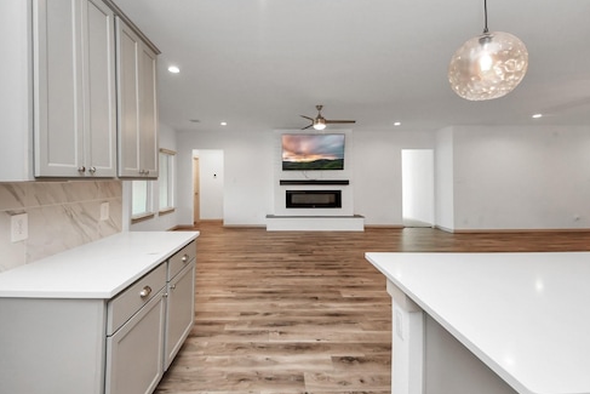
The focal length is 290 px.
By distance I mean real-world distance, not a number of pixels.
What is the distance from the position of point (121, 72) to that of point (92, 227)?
1155 mm

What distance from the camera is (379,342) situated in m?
2.55

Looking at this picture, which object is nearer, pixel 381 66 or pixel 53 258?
pixel 53 258

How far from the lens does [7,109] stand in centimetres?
112

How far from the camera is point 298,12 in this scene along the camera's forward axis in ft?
7.14

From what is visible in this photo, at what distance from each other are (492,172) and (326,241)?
4.66 m

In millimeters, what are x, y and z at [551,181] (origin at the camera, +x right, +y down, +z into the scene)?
(6293, -447, 7716)

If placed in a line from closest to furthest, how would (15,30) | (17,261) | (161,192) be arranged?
(15,30), (17,261), (161,192)

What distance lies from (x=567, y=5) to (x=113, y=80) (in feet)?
10.9

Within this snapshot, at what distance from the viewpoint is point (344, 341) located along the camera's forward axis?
2542 millimetres

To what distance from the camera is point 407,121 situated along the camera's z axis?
22.7 ft

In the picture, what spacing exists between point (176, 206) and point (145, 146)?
6.03 meters

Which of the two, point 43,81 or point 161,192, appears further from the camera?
point 161,192

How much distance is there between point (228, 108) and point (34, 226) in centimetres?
414

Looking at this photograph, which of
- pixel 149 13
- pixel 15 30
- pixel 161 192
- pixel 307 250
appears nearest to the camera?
pixel 15 30

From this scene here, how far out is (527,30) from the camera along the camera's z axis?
265 cm

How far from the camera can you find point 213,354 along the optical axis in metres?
2.29

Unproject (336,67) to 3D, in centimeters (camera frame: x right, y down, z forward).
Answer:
(47, -154, 338)

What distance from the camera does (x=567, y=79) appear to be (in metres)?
4.06

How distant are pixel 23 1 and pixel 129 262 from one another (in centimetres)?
129

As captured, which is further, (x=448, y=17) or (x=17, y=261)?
(x=448, y=17)

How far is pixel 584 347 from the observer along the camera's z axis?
86cm

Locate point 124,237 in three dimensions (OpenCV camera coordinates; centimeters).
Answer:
(-137, 31, 229)
